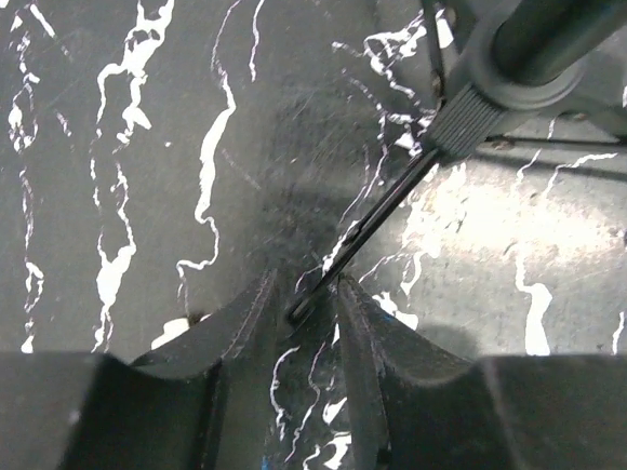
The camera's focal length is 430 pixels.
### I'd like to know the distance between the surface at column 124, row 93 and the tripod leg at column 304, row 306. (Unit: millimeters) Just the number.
121

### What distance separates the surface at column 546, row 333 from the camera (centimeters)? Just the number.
16.7

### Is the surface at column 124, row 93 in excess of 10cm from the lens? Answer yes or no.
Yes.

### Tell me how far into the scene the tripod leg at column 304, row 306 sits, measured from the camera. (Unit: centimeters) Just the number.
17.6

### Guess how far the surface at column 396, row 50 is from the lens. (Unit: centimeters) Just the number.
17.1

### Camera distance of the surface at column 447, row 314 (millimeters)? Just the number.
171

